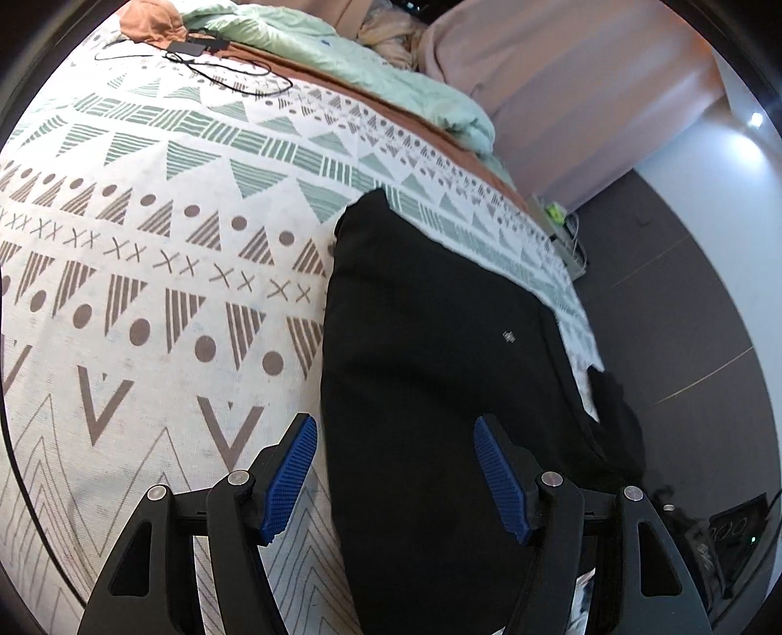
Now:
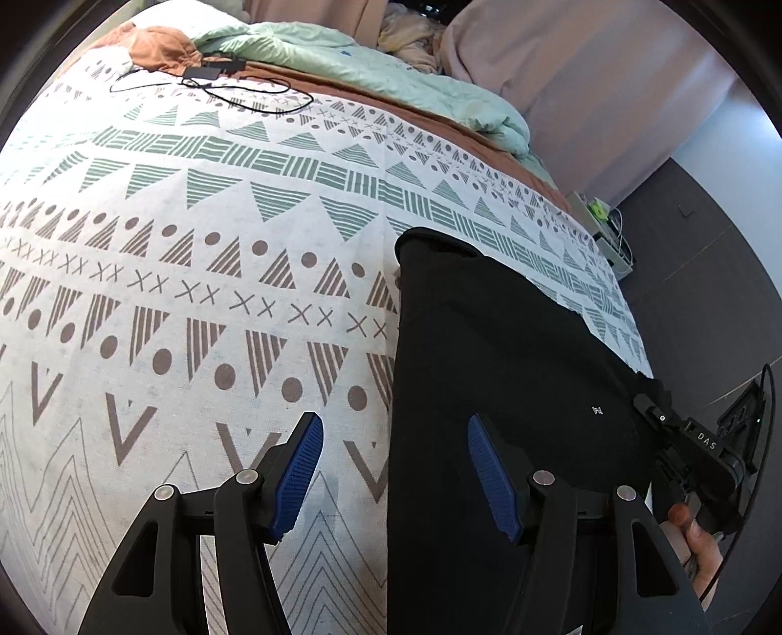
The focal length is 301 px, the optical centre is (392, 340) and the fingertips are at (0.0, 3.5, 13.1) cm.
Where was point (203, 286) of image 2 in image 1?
[182, 257]
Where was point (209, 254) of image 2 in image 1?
[188, 226]
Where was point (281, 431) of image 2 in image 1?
[264, 405]
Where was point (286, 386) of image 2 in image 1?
[267, 360]
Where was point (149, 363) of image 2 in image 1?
[126, 333]
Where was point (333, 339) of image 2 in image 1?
[311, 315]
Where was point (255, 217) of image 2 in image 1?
[235, 193]
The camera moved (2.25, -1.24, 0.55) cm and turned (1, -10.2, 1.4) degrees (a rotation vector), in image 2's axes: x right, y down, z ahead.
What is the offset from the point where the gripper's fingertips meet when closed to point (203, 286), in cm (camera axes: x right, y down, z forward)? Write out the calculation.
Same point in image 1: (182, 257)
Lens distortion: too large to triangulate
Estimated depth: about 18.9 cm
Right of the camera: about -14.1 cm
Down from the camera: about -4.0 cm
Offset = (right, down, depth) - fingertips = (-14.1, -4.0, 18.9) - (0.0, 3.5, 13.1) = (-14.1, -7.5, 5.8) cm
Between the fingers? no
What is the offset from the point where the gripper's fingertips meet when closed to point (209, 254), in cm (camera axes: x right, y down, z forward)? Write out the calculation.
Same point in image 1: (188, 226)
Lens distortion: too large to triangulate
Estimated depth: about 20.6 cm
Right of the camera: about -15.0 cm
Down from the camera: about -7.1 cm
Offset = (right, down, depth) - fingertips = (-15.0, -7.1, 20.6) - (0.0, 3.5, 13.1) = (-15.0, -10.6, 7.5) cm
Between the fingers? no
